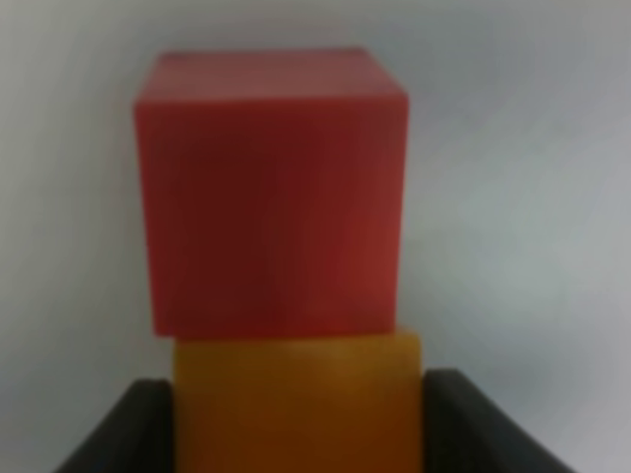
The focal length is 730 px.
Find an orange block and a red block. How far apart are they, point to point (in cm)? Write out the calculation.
Orange block: at (294, 427), depth ~ 11.6 cm
Red block: at (272, 149), depth ~ 10.5 cm
Difference in the image plane ~ 4.3 cm
Depth difference = 11.6 - 10.5 = 1.1 cm
Straight-line distance = sqrt(difference in the image plane**2 + depth difference**2) = sqrt(4.3**2 + 1.1**2) = 4.4 cm
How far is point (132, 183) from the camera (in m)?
0.152
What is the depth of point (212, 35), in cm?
14.0
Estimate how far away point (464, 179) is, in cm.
15.5
